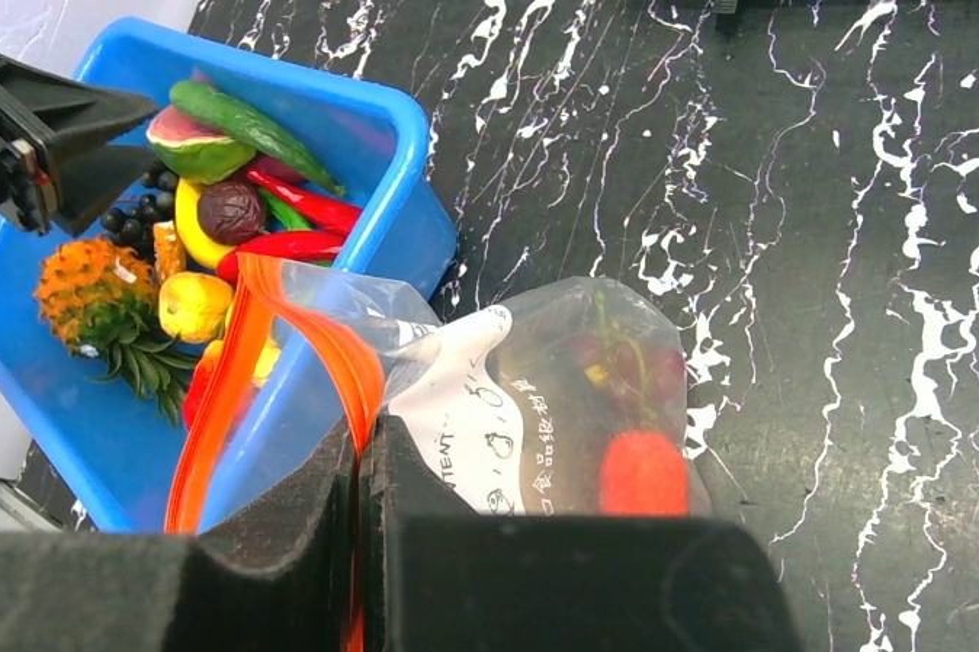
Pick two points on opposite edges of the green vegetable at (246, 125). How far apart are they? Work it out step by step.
Actual size ≈ 13.7 cm
Edge pixels: (173, 86), (325, 167)
Size in pixels = √((325 - 173)² + (167 - 86)²) = 172 px
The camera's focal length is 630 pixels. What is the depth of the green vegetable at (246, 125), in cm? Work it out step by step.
Depth = focal length · actual size / size in pixels = 630 · 13.7 / 172 = 50.2 cm
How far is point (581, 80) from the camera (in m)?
0.433
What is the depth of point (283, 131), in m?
0.471
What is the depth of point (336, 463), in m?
0.112
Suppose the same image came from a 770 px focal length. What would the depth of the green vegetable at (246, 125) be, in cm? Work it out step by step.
Depth = focal length · actual size / size in pixels = 770 · 13.7 / 172 = 61.3 cm
